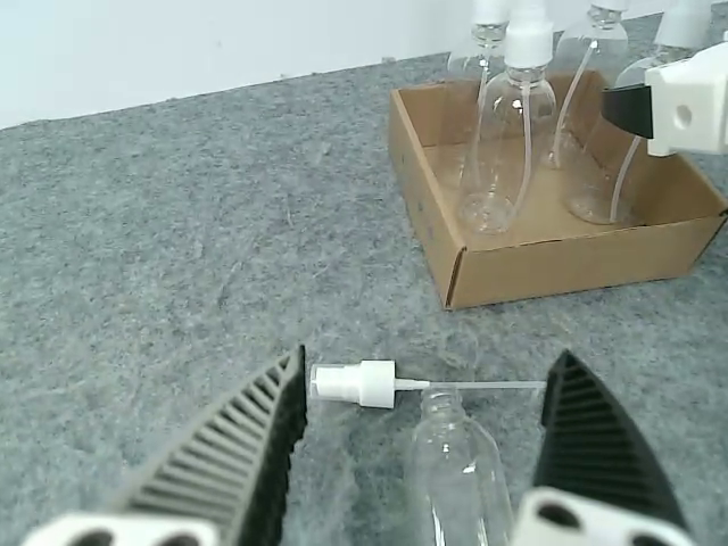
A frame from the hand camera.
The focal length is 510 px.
The camera sees the spot at (231, 33) at a depth of 515 millimetres.
Between the spot at (685, 271) and the spot at (337, 165), the distance is 264 millimetres.
The z-distance from the camera to the spot at (605, 527) is 70 millimetres.
From where the picture was taken, the spot at (685, 271) is about 326 millimetres away.
Relative to the camera, the spot at (139, 183) sits at a depth of 417 millimetres.
The spot at (605, 527) and the spot at (139, 183) sit about 422 millimetres from each other.
The camera is separated from the spot at (337, 165) by 431 millimetres.
